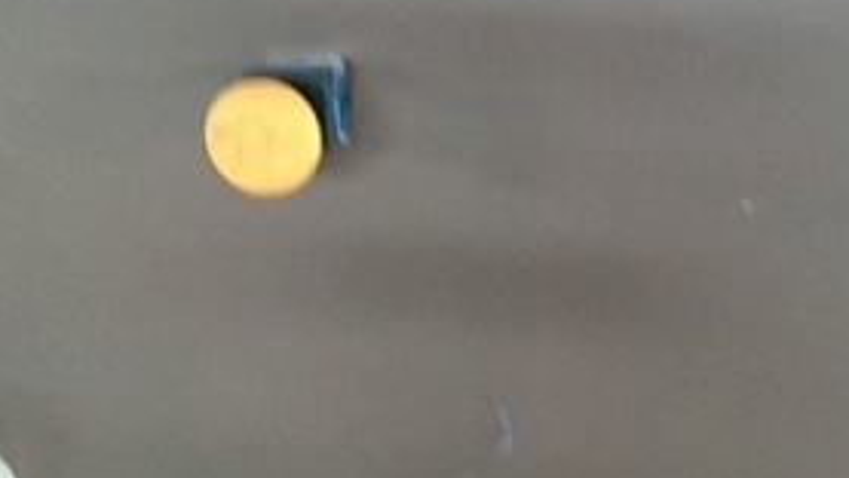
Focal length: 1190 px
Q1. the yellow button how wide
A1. 3.9 centimeters

